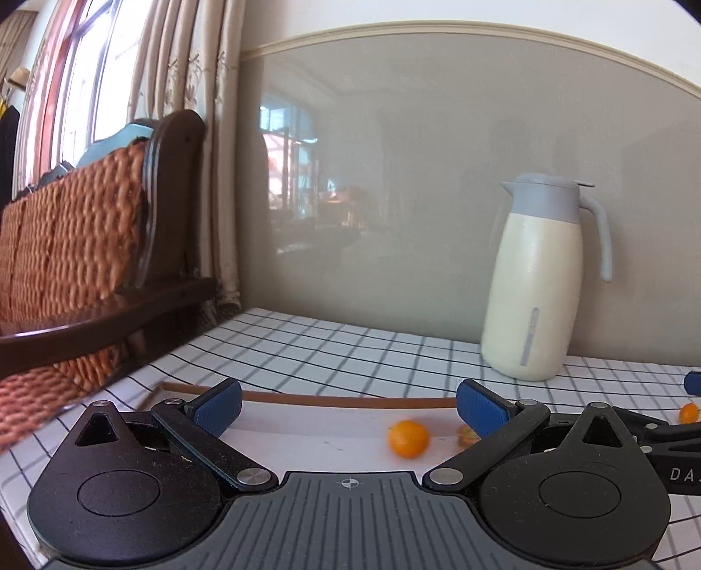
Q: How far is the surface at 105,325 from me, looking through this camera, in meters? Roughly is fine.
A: Estimated at 0.36 m.
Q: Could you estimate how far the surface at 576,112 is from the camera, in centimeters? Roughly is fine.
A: That's 38 cm.
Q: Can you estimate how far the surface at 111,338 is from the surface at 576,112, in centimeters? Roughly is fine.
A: It comes to 81 cm.
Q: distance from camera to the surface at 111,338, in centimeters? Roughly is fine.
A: Around 38 cm.
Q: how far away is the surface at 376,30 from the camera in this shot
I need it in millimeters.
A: I'd estimate 448 mm.
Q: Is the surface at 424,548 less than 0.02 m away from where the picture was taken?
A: no
